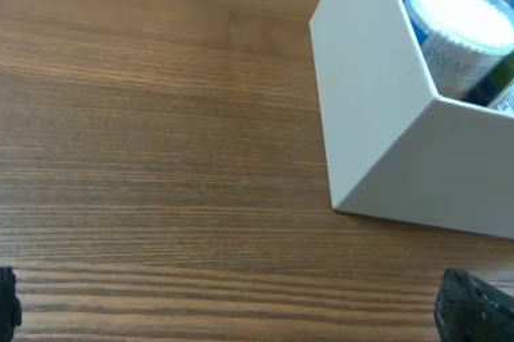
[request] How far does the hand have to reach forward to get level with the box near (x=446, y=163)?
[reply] In the gripper's forward direction, the gap from the tips to the box near (x=446, y=163) measures 0.119 m.
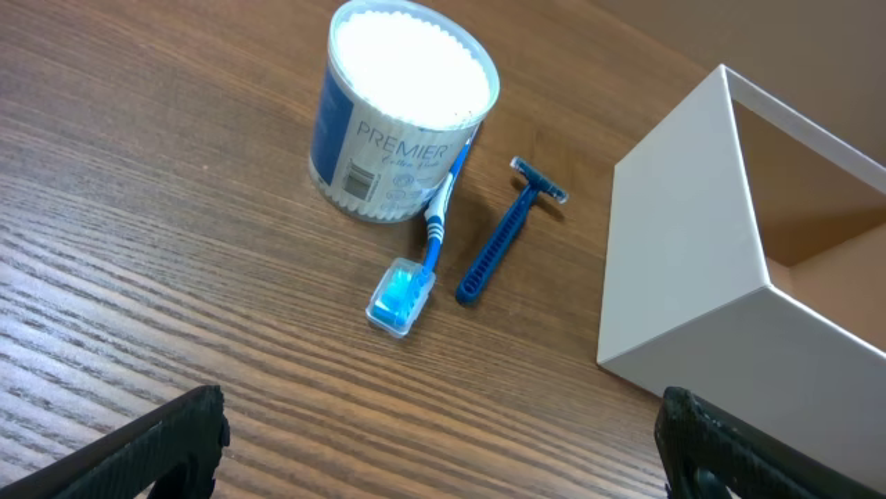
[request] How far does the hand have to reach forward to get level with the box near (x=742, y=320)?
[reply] In the gripper's forward direction, the gap from the tips to the box near (x=742, y=320) measures 0.086 m.
